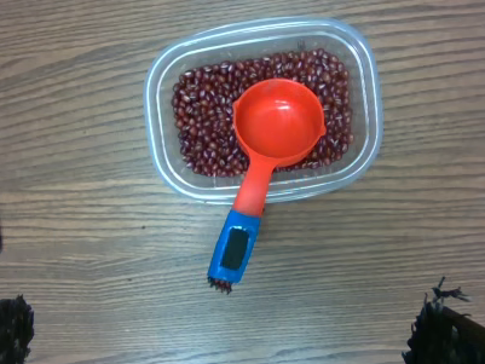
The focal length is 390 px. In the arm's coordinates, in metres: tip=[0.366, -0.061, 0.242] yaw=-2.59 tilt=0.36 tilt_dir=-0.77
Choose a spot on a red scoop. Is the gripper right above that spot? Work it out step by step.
Red scoop: at (279, 125)
Going straight down, the gripper lands at: (250, 210)
Error right in the image ≈ 0.019 m
Error up in the image ≈ 0.058 m
Image right, in the arm's axes = (cos(yaw), sin(yaw)) = (cos(-2.59), sin(-2.59)) = (-0.852, -0.524)
Image up, in the arm's axes = (-sin(yaw), cos(yaw)) = (0.524, -0.852)
Move = error right * image right + error up * image up = 0.019 * (-0.852, -0.524) + 0.058 * (0.524, -0.852) = (0.014, -0.059) m
Goal = tip + move = (0.366, -0.061) + (0.014, -0.059) = (0.380, -0.120) m
Distance to move = sqrt(0.014^2 + (-0.059)^2) = 0.061 m
Lined up (within 0.02 m)? 0.061 >= 0.02, so no
